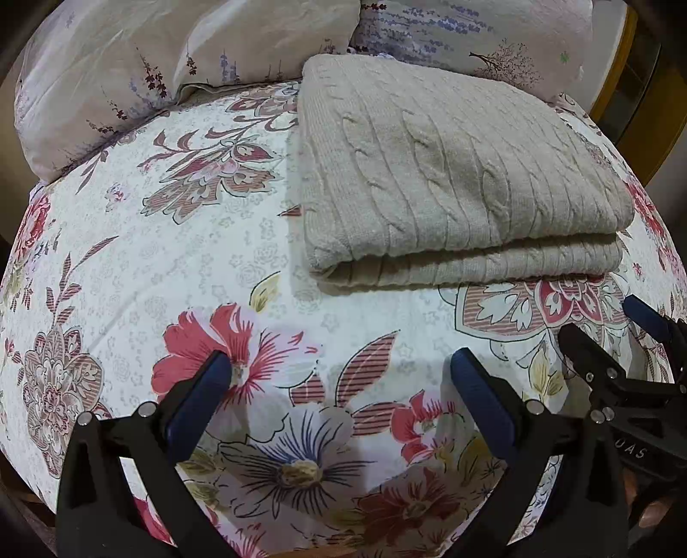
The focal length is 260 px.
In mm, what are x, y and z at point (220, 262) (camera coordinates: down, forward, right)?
(-10, 114, -57)

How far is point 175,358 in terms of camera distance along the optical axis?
9.3 cm

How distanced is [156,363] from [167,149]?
174 millimetres

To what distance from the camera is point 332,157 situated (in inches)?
3.68

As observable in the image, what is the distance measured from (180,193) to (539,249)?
0.21 meters

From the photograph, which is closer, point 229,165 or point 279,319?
point 279,319

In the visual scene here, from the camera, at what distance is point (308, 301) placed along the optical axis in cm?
10.6

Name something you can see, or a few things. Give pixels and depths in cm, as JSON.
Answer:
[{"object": "floral bedsheet", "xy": [180, 258], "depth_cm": 11.4}]

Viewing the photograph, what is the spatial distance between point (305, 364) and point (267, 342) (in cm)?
1.7

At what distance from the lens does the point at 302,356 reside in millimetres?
96

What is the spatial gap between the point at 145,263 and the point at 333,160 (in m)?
0.11

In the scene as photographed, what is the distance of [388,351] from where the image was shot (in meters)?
0.10

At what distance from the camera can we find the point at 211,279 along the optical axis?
0.361ft

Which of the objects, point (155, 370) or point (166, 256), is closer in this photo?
point (155, 370)

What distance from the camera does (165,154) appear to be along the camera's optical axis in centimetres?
15.9

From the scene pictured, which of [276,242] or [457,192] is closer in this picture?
[457,192]

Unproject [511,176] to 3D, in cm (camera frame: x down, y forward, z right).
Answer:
(-4.4, 8.6, 7.0)

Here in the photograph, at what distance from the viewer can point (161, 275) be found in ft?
0.36
